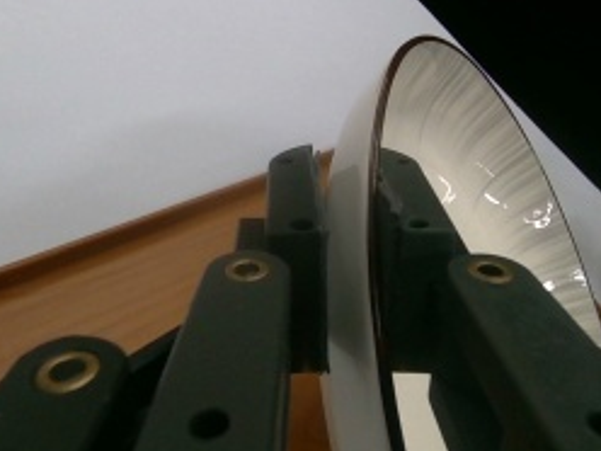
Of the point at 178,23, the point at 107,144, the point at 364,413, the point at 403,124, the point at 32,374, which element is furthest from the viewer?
the point at 178,23

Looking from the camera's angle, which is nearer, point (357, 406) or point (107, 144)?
point (357, 406)

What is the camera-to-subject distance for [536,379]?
56mm

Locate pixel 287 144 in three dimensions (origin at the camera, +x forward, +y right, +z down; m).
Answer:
(0.327, -0.008, -0.051)

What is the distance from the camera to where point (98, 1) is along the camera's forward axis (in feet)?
1.039

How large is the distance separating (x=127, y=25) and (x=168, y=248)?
6.31 inches

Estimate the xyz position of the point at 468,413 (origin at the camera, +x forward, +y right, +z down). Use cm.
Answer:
(7.4, 2.3, 2.6)

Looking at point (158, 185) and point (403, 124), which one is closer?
point (403, 124)

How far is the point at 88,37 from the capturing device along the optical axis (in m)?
0.294

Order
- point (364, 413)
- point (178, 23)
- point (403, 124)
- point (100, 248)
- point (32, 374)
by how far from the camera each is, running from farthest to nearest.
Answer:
point (178, 23), point (100, 248), point (403, 124), point (364, 413), point (32, 374)

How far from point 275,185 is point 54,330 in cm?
13.8

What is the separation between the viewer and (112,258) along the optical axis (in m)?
0.225

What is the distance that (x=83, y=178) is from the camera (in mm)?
240

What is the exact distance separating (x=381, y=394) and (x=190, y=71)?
11.11 inches

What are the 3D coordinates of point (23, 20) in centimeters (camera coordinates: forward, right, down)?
(27.8, -15.0, -11.1)

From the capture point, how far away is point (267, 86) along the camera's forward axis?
0.354 metres

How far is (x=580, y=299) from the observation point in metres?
0.198

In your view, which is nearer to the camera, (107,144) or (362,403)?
(362,403)

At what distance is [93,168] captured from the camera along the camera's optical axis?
9.67 inches

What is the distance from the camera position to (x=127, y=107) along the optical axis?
278mm

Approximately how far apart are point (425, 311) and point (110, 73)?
25.5 cm

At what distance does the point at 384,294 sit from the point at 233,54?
0.303 meters

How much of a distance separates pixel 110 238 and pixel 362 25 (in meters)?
0.354
